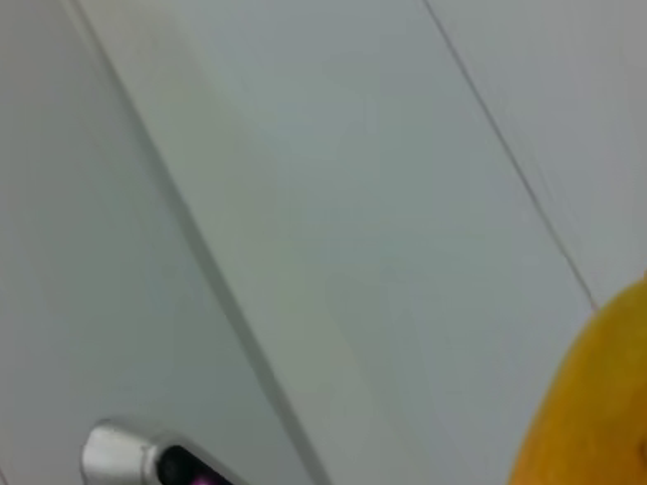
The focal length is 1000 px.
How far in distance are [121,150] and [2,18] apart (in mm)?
238

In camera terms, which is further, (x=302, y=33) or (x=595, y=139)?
(x=302, y=33)

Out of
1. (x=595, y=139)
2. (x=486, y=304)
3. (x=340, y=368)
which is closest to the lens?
(x=595, y=139)

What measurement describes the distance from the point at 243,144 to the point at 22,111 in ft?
1.628

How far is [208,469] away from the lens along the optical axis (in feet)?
1.232

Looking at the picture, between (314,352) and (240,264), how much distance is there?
0.575 feet

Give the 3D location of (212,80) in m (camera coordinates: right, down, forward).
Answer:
(-0.107, -0.156, 0.967)

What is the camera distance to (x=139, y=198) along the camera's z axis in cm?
133.5

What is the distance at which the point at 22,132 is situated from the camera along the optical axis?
1330 mm

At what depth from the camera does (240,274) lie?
48.38 inches

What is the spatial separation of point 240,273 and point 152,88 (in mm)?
245

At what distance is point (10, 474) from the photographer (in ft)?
4.133

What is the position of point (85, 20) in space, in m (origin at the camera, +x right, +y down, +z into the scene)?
(-0.314, -0.292, 1.325)

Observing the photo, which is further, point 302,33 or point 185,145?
point 185,145

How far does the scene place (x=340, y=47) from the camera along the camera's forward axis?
0.688m

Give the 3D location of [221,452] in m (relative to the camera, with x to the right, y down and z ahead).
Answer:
(-0.133, 0.277, 1.298)

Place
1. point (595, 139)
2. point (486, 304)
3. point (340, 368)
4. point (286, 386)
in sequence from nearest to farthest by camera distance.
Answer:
point (595, 139) → point (486, 304) → point (340, 368) → point (286, 386)

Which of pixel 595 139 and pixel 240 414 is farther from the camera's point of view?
pixel 240 414

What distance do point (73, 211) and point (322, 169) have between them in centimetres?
60.6

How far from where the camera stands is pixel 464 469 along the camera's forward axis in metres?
0.842

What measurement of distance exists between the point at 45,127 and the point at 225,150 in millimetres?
404

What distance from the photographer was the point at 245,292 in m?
1.256

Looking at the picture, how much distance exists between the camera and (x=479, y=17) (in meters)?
0.540
